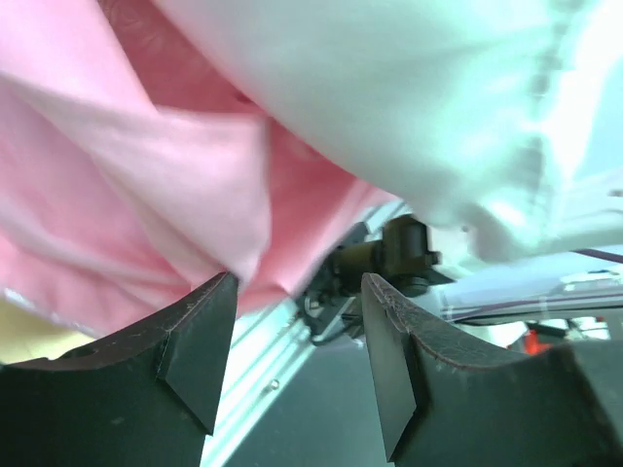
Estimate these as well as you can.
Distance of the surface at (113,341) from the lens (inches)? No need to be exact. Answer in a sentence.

Measured from the camera, the surface at (113,341) is 3 in away.

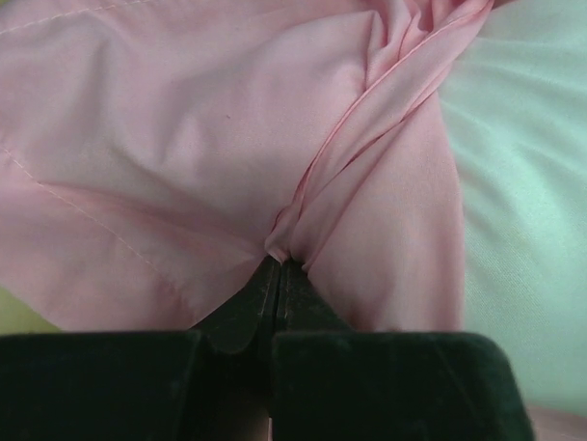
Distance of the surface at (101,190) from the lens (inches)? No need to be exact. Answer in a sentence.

Measured from the camera, the surface at (101,190) is 5 in away.

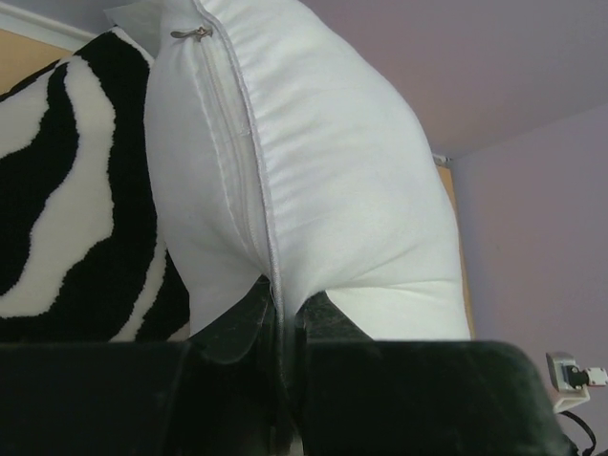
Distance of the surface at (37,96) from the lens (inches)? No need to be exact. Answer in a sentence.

Measured from the camera, the surface at (37,96) is 13 in away.

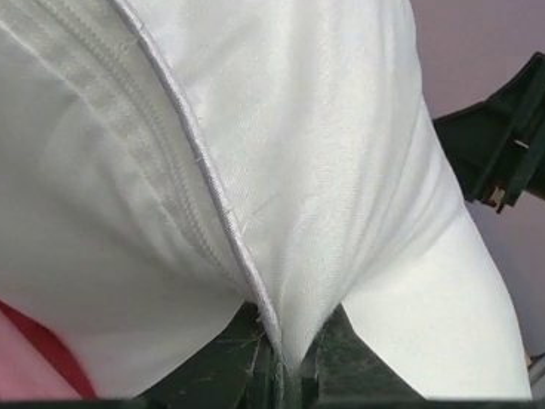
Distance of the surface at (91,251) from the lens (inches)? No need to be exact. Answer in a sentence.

Measured from the camera, the surface at (91,251) is 6 in away.

